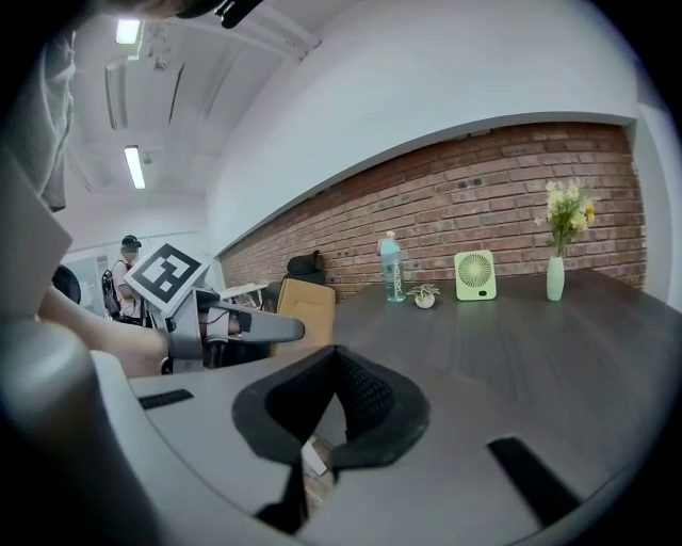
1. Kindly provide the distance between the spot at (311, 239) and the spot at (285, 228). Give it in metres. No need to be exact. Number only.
0.38
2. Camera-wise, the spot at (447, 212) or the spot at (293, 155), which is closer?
spot at (447, 212)
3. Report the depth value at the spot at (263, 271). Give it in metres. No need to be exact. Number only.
1.87
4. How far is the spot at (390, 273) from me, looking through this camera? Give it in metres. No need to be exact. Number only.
0.59
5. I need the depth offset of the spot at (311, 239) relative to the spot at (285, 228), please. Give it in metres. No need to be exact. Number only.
-0.19
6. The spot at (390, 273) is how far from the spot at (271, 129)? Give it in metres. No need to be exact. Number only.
1.63
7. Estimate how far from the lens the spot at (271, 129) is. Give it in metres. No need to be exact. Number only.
1.13
